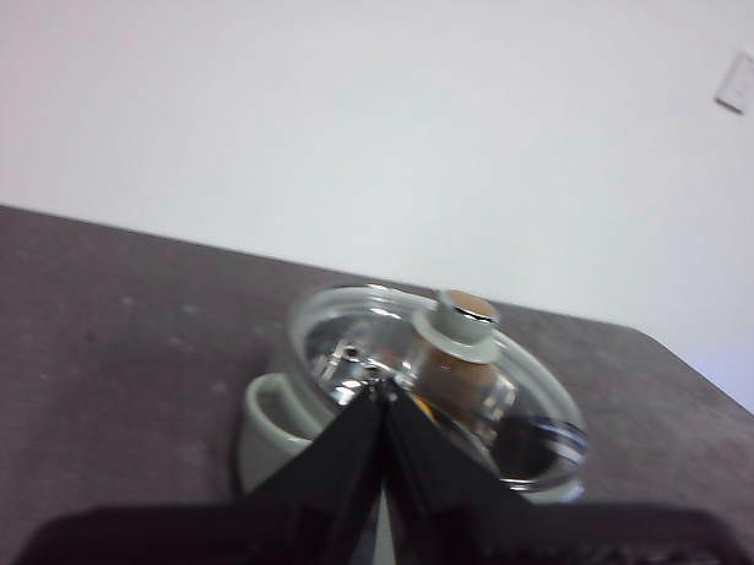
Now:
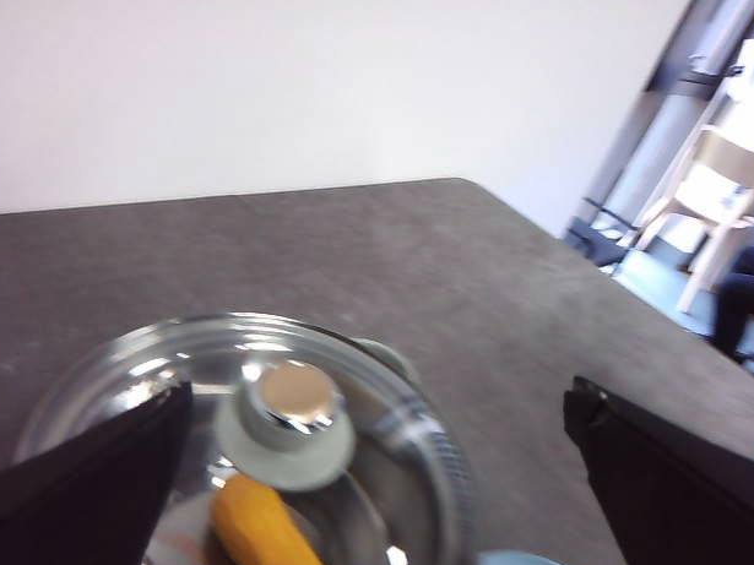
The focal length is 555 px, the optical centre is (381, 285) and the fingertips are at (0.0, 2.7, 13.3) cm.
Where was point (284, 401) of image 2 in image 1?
[465, 305]
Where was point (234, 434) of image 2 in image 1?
[426, 325]
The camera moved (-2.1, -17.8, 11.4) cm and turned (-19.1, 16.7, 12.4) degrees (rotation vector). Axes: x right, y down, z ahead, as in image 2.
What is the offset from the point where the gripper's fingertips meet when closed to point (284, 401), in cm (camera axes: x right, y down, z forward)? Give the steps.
In image 1: (465, 305)
Lens distortion: small
With the camera's turn undone = (465, 305) rotated by (19.1, -16.7, -12.4) degrees = (283, 114)
Parallax in y = 114 − 401 = -287 px
Pixels from centre = 114 − 285 = -171 px
Depth = (focal length × move down − pixels from centre × move ahead) ÷ parallax = (555 × (-17.8) − (-171) × 11.4) ÷ (-287) = (-9879 − (-1949.4)) ÷ (-287) = -7929.6 ÷ (-287) = 27.6 cm
Right of the camera = (x − centre x) × depth ÷ focal length = (284 − 381) × 27.6 ÷ 555 = -4.8 cm
Down from the camera = (y − centre y) × depth ÷ focal length = (401 − 285) × 27.6 ÷ 555 = 5.8 cm
Offset = (right, down, depth) − fingertips = (-4.8, 5.8, 27.6) − (0.0, 2.7, 13.3) = (-4.8, 3.1, 14.3) cm
Is that point where the fingertips would close? no
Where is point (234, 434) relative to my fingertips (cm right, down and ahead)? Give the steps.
In image 1: (426, 325)
Lens distortion: small
With the camera's turn undone = (426, 325) rotated by (19.1, -16.7, -12.4) degrees = (248, 143)
Parallax in y = 143 − 434 = -291 px
Pixels from centre = 143 − 285 = -142 px
Depth = (focal length × move down − pixels from centre × move ahead) ÷ parallax = (555 × (-17.8) − (-142) × 11.4) ÷ (-291) = (-9879 − (-1618.8)) ÷ (-291) = -8260.2 ÷ (-291) = 28.4 cm
Right of the camera = (x − centre x) × depth ÷ focal length = (234 − 381) × 28.4 ÷ 555 = -7.5 cm
Down from the camera = (y − centre y) × depth ÷ focal length = (434 − 285) × 28.4 ÷ 555 = 7.6 cm
Offset = (right, down, depth) − fingertips = (-7.5, 7.6, 28.4) − (0.0, 2.7, 13.3) = (-7.5, 4.9, 15.1) cm
Is that point where the fingertips would close? no
